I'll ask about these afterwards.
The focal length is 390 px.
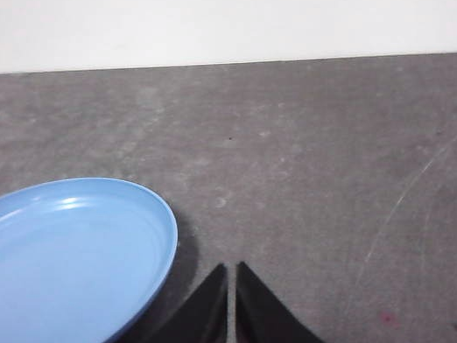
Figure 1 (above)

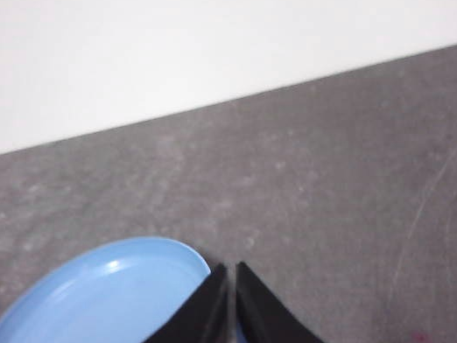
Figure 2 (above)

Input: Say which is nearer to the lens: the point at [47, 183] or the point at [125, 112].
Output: point at [47, 183]
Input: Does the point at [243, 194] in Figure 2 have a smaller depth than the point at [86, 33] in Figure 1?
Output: Yep.
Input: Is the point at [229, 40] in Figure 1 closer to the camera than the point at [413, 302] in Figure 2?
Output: Nope.
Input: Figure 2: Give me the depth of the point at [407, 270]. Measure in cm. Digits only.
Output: 29.8
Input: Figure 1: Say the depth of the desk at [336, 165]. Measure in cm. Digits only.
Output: 39.1
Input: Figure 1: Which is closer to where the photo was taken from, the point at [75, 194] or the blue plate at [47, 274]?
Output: blue plate at [47, 274]
